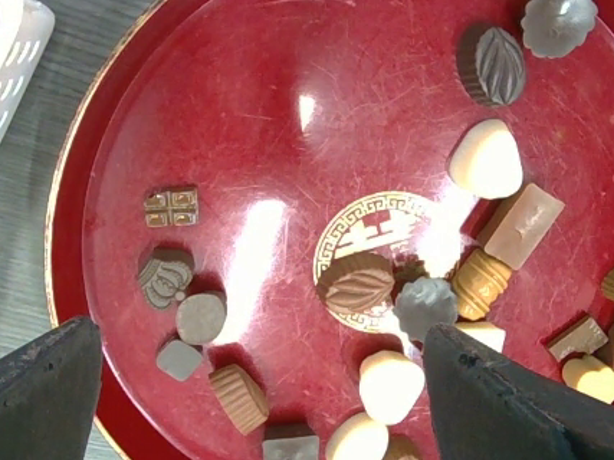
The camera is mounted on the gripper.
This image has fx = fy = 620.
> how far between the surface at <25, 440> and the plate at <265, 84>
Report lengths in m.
0.195 m
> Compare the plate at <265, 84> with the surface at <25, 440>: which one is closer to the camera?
the surface at <25, 440>
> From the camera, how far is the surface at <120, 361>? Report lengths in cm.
29.0 cm
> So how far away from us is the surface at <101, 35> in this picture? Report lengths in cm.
25.5 cm
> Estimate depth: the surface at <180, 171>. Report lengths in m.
0.271 m
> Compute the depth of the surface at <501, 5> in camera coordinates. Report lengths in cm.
27.1 cm
